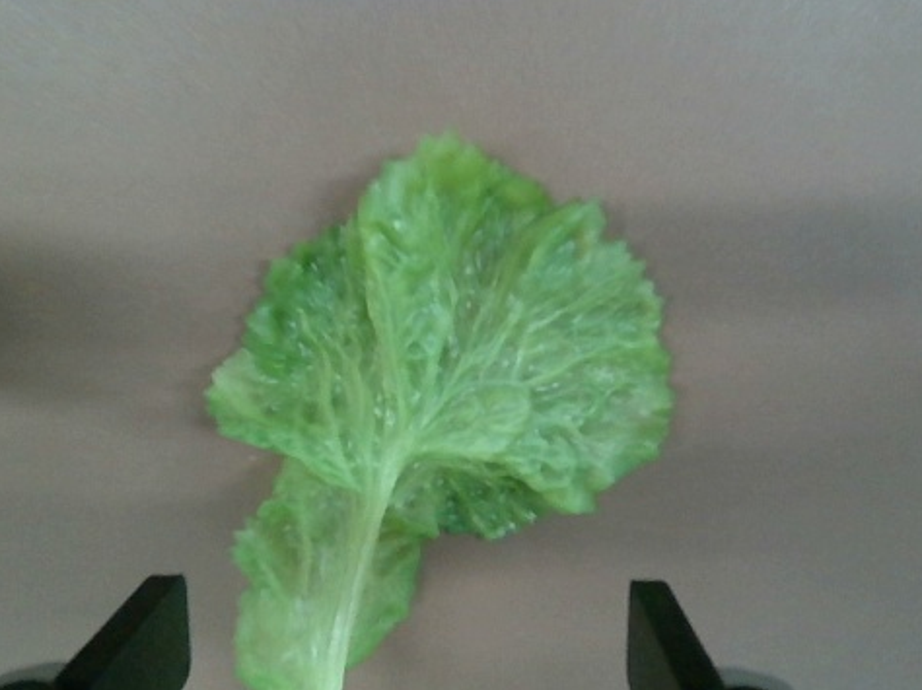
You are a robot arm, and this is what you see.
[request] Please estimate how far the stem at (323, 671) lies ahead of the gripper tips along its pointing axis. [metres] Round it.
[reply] 0.03 metres in the pointing direction.
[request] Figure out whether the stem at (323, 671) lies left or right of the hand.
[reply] Left, no doubt.
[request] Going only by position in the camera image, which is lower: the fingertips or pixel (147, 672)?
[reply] In the camera image, pixel (147, 672) appears lower than the fingertips.
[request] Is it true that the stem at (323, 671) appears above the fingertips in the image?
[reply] No.
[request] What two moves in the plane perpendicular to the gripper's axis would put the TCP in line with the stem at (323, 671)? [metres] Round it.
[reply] You'd move 0.03 metres to the left and 0.04 metres down.
